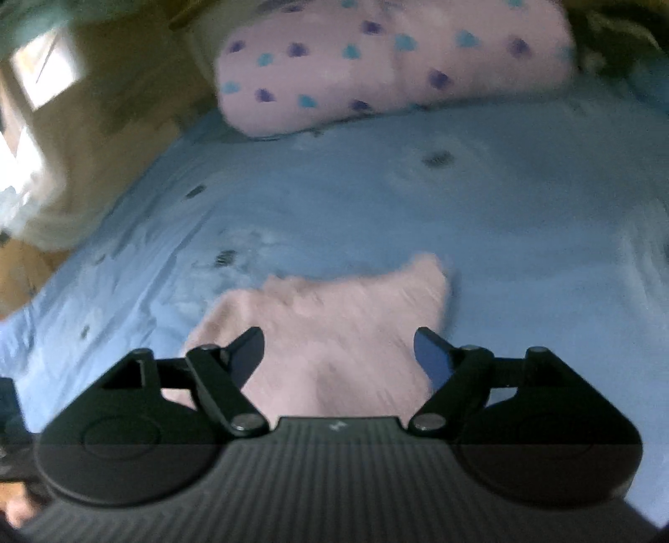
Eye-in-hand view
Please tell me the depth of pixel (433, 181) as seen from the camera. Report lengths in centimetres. 41.5 cm
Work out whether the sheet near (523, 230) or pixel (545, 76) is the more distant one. pixel (545, 76)
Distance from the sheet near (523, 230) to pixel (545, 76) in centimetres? 42.8 cm
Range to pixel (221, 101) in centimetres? 69.2 cm
